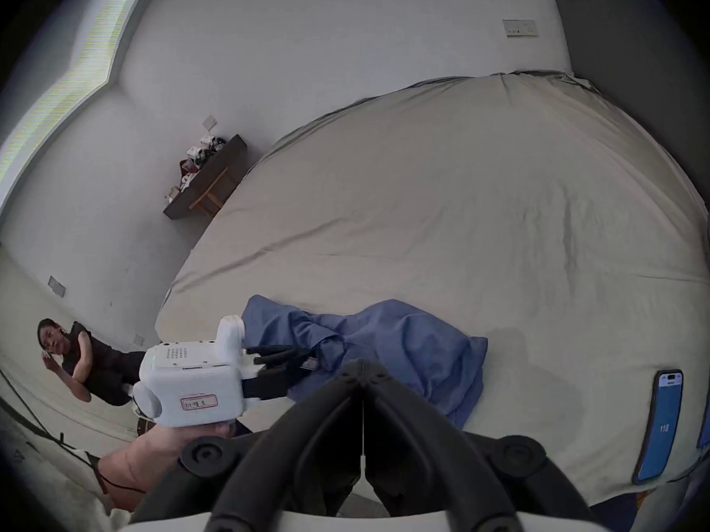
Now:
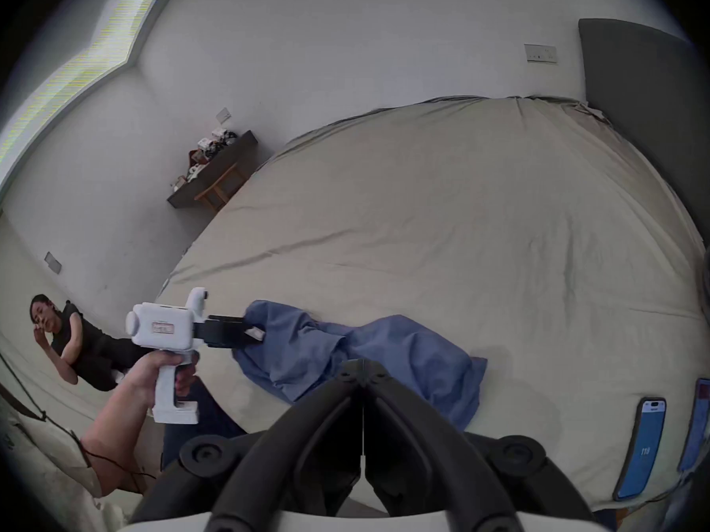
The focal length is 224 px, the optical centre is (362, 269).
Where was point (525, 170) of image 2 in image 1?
[514, 143]
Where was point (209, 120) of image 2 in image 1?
[196, 128]
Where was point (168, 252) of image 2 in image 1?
[169, 264]
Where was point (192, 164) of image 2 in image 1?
[183, 173]
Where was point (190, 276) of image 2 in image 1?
[189, 283]
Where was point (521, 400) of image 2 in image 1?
[528, 380]
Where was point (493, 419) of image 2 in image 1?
[499, 402]
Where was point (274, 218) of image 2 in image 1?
[265, 217]
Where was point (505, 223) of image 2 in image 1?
[496, 196]
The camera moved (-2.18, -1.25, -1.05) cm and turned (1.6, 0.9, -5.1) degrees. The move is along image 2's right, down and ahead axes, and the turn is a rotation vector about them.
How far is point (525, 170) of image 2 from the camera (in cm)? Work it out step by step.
Same point in image 1: (514, 143)
Lens distortion: too large to triangulate
Depth ≈ 42.0 cm
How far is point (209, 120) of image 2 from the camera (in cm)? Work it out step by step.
Same point in image 1: (196, 128)
Lens distortion: too large to triangulate
Depth ≈ 139.0 cm
